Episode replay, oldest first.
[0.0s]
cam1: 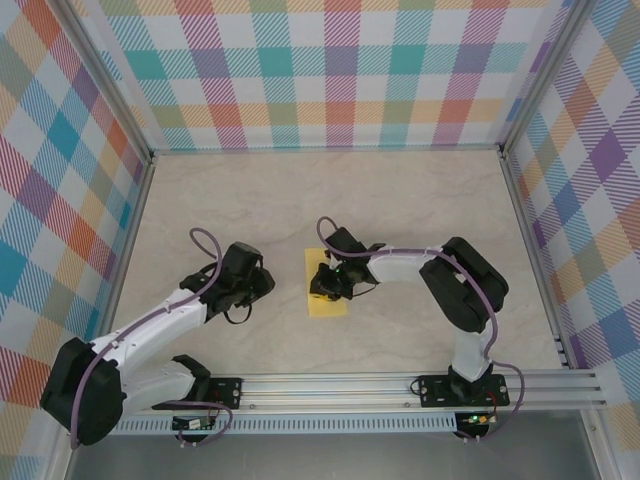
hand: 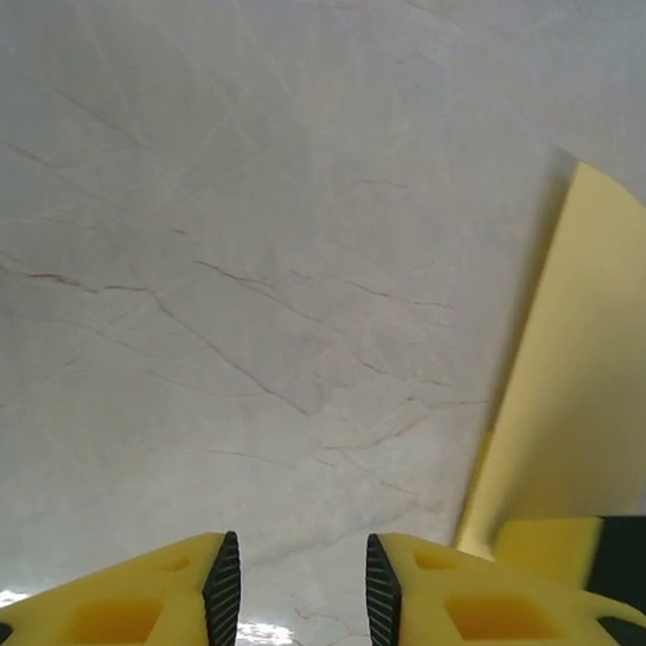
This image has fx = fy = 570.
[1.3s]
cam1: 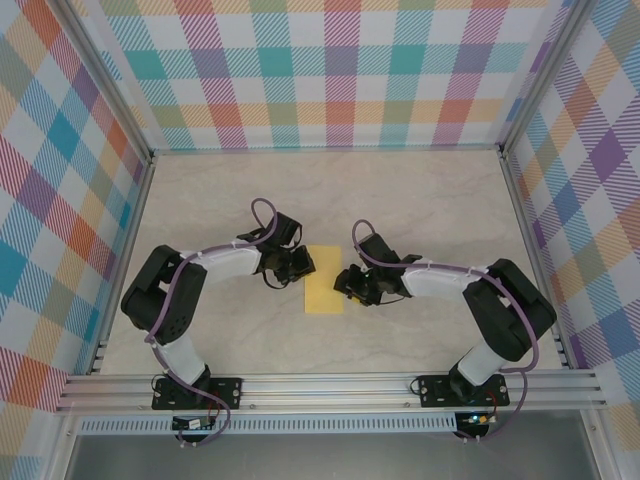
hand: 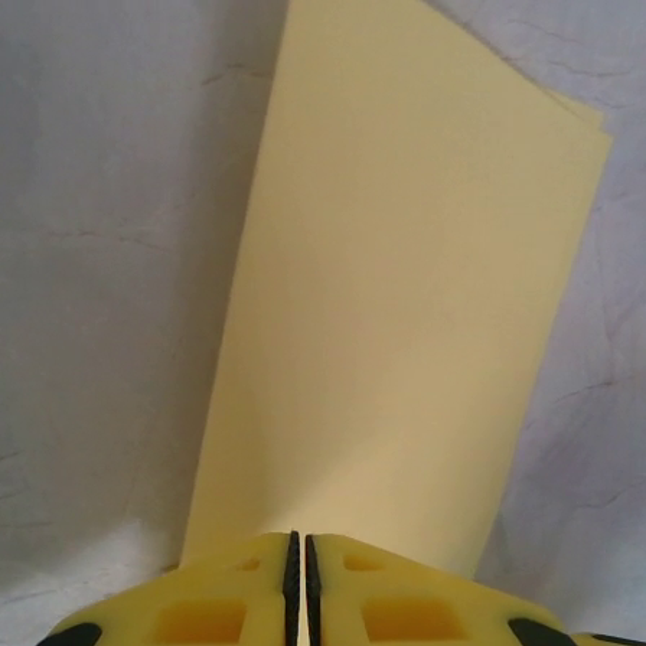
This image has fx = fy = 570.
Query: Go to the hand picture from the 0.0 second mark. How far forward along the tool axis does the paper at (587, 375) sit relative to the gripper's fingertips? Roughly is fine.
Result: Around 13 cm
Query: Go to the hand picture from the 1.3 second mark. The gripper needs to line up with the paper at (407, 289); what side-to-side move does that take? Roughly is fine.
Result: Right 2 cm
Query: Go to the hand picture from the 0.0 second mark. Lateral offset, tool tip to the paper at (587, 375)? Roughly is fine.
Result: Right 12 cm
